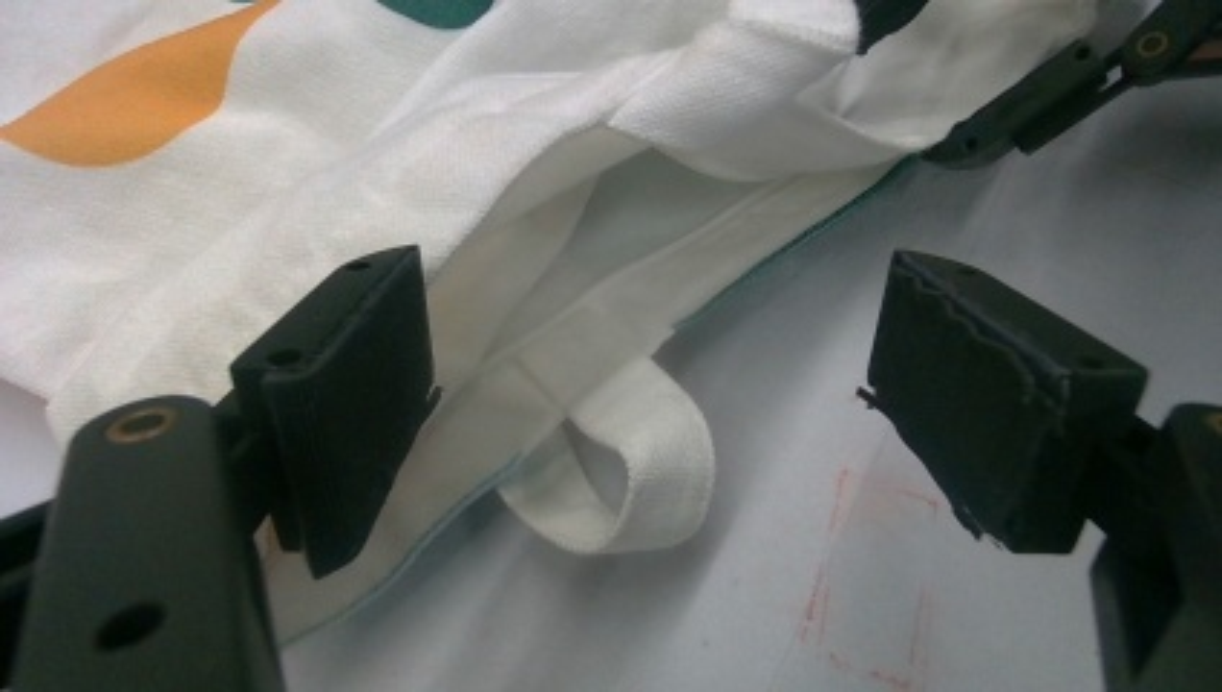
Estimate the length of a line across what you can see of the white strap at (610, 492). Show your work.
Real size: about 4.4 cm
Edges: (559, 544), (696, 407)
Size in pixels = sqrt((696 - 559)^2 + (544 - 407)^2) = 194 px
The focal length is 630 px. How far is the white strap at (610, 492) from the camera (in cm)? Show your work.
Depth = focal length * real size / size in pixels = 630 * 4.4 / 194 = 14.3 cm
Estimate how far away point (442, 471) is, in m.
0.14
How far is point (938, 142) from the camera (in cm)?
16.9
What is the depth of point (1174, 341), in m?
0.18
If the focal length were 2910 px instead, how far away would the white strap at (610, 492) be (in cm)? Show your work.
Depth = focal length * real size / size in pixels = 2910 * 4.4 / 194 = 66.0 cm
